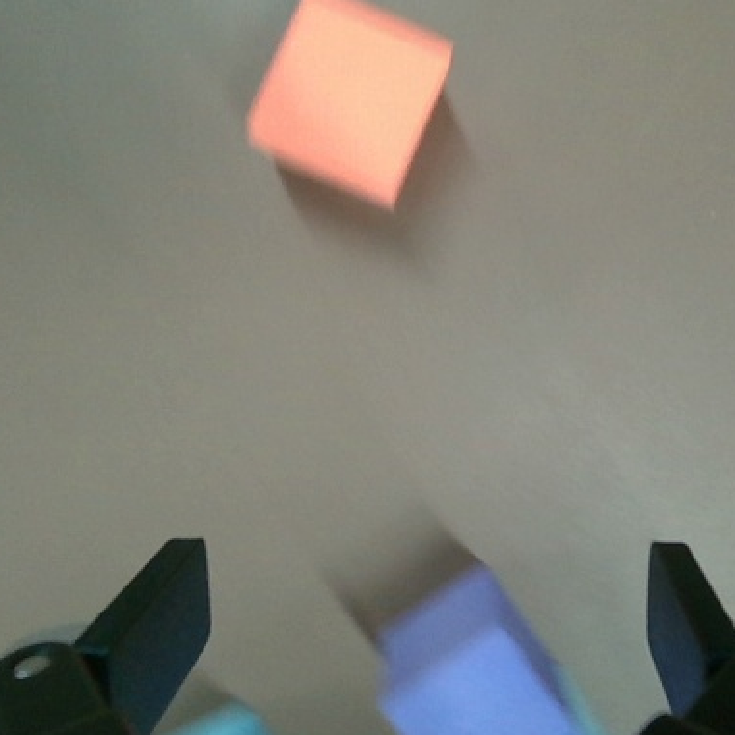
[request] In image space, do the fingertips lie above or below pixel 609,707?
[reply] Above
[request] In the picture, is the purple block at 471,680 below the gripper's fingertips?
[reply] Yes
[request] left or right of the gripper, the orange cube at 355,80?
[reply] Left
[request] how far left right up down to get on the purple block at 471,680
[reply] 0.9 centimetres to the right, 10.5 centimetres down
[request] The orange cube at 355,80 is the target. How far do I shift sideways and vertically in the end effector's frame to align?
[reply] 3.4 centimetres to the left, 13.4 centimetres up
